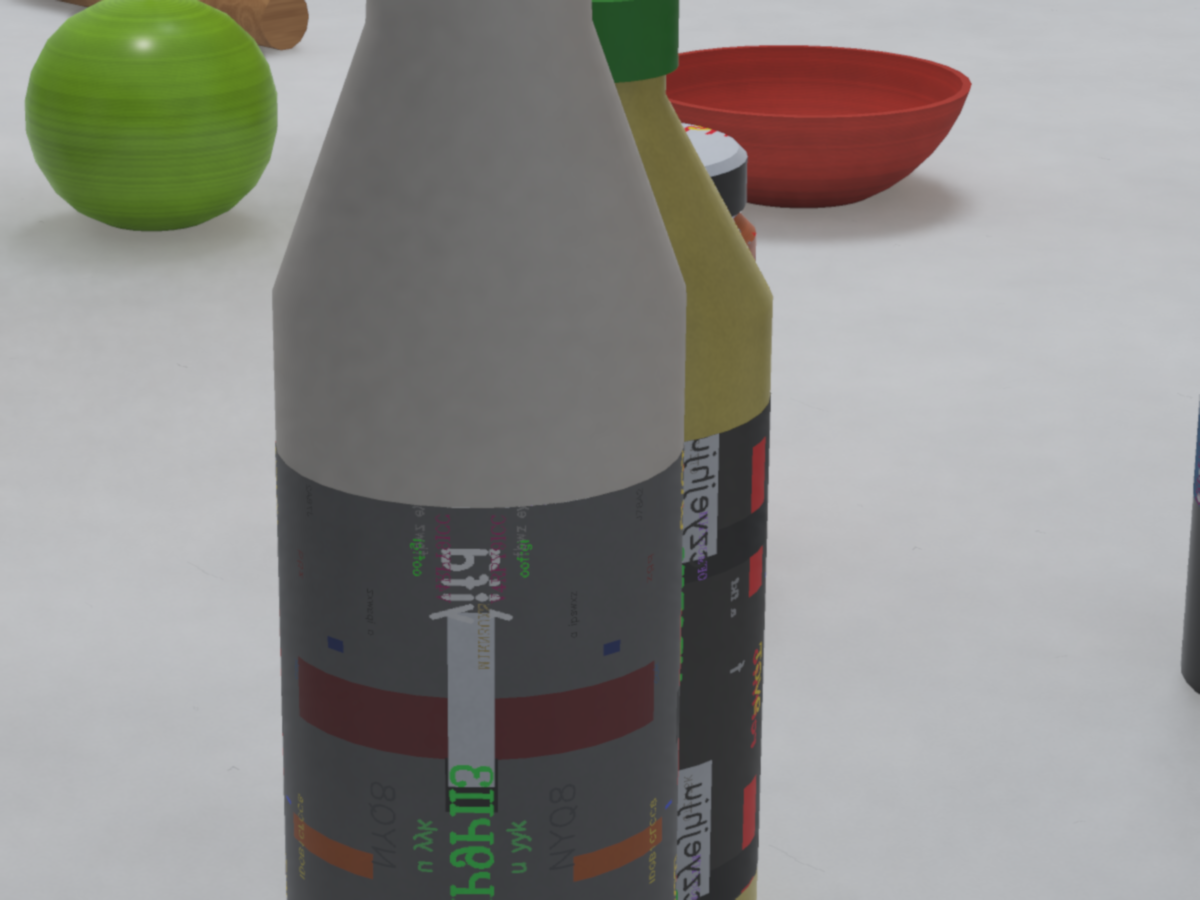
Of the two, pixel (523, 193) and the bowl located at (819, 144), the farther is the bowl located at (819, 144).
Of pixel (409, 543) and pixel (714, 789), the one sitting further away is pixel (714, 789).
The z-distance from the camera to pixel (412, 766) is 45.5 centimeters.
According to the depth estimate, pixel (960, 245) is 101.8 centimeters from the camera.
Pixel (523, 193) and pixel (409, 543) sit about 5.1 centimeters from each other.
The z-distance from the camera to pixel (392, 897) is 46.3 centimeters.
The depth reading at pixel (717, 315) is 51.0 centimeters.
